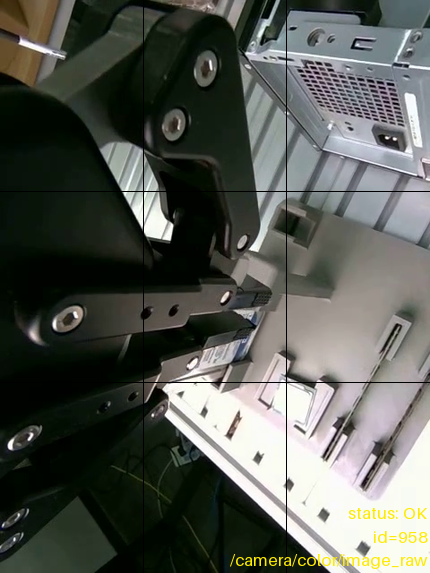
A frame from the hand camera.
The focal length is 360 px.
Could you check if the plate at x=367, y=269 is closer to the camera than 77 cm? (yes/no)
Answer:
Yes.
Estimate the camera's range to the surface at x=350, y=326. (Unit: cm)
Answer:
32.7
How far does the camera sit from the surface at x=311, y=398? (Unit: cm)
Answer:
33.0
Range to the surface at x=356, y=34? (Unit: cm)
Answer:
17.2
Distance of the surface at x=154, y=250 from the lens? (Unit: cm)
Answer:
10.7
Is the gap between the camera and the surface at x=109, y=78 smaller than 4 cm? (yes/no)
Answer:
No.
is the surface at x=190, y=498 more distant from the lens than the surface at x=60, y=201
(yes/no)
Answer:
Yes.
